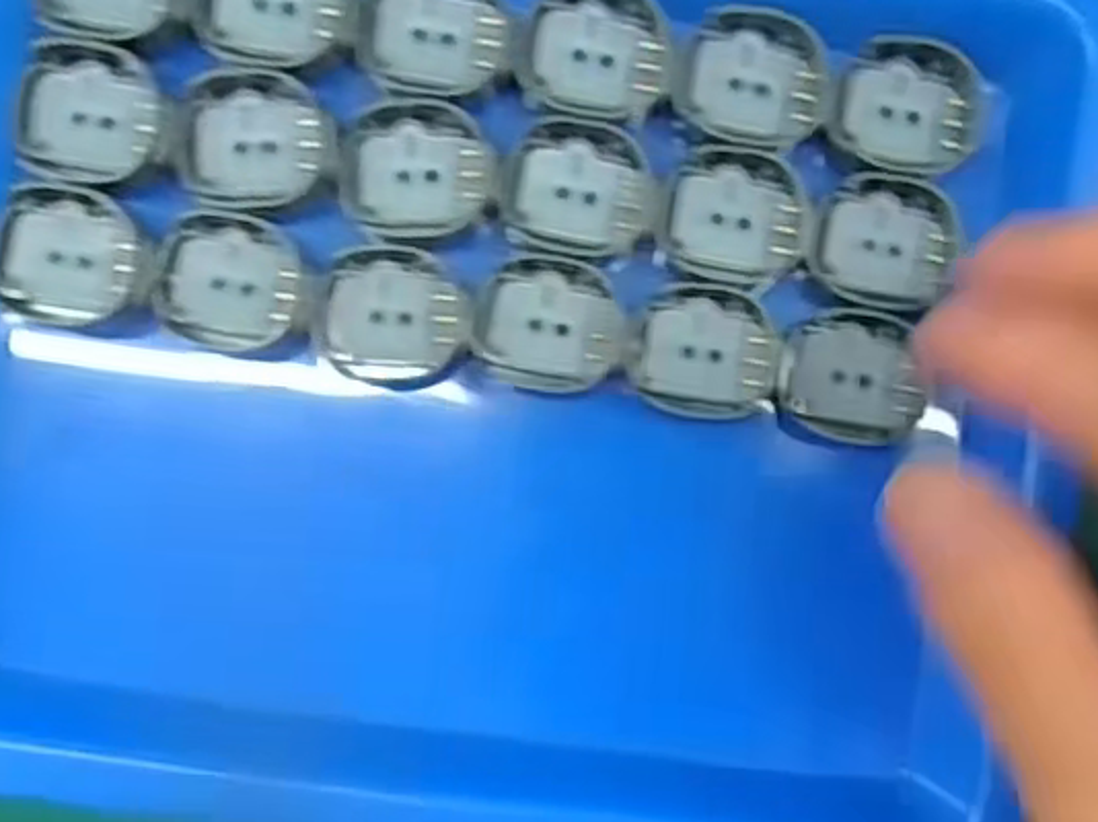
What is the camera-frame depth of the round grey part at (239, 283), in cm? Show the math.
Edge pixels: (155, 290), (306, 289)
Real size across the line of sight ≈ 2.8 cm
Size in the image = √((306 − 155)² + (290 − 289)²) = 151 px
Focal length ≈ 1200 px
Depth = focal length × real size ÷ size in the image = 1200 × 2.8 ÷ 151 = 22.3 cm
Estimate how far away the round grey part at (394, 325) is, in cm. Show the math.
Edge pixels: (319, 318), (471, 318)
Real size across the line of sight ≈ 2.8 cm
Size in the image = 471 − 319 = 152 px
Depth = focal length × real size ÷ size in the image = 1200 × 2.8 ÷ 152 = 22.1 cm
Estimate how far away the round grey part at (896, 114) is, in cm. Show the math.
Edge pixels: (833, 109), (982, 109)
Real size across the line of sight ≈ 2.8 cm
Size in the image = 982 − 833 = 149 px
Depth = focal length × real size ÷ size in the image = 1200 × 2.8 ÷ 149 = 22.6 cm
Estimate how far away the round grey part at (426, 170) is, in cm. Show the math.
Edge pixels: (341, 173), (494, 173)
Real size across the line of sight ≈ 2.9 cm
Size in the image = 494 − 341 = 153 px
Depth = focal length × real size ÷ size in the image = 1200 × 2.9 ÷ 153 = 22.7 cm
